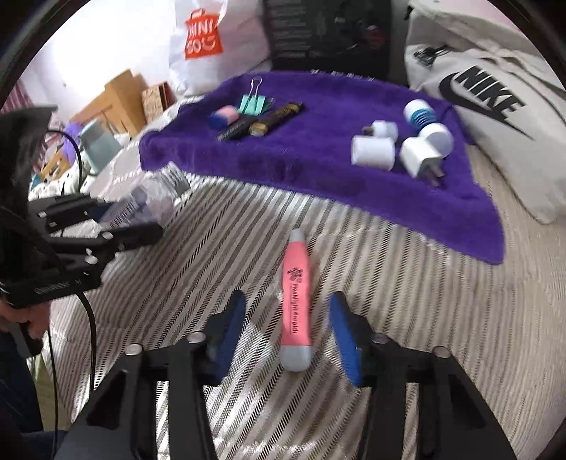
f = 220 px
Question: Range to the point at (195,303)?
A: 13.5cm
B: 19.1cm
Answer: A: 13.5cm

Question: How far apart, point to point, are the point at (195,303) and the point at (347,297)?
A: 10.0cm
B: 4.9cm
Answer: A: 10.0cm

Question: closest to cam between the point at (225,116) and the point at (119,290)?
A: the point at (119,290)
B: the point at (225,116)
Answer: A: the point at (119,290)

